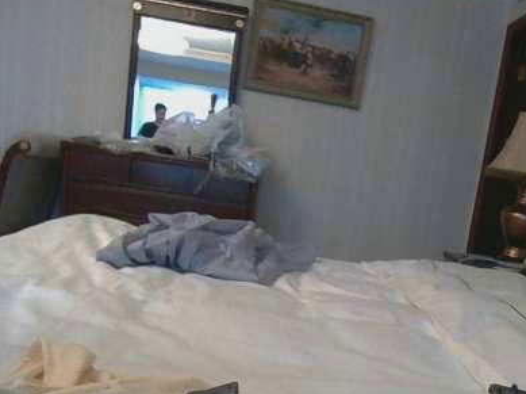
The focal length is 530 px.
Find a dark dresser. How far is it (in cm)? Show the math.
Position in the image: (121, 186)
Opposite edges: (63, 177), (255, 203)
Size in pixels = √((255 - 63)² + (203 - 177)²) = 194 px
Actual size ≈ 113.9 cm
Distance from the camera = focal length × actual size / size in pixels = 530 × 113.9 / 194 = 311.2 cm
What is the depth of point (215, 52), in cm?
352.1
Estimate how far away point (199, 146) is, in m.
3.285
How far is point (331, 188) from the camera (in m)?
3.810
